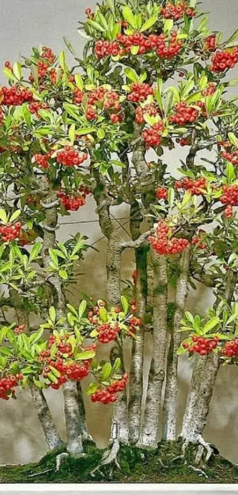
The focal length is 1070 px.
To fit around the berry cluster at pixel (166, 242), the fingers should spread one inch.
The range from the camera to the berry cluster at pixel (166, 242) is forty inches.
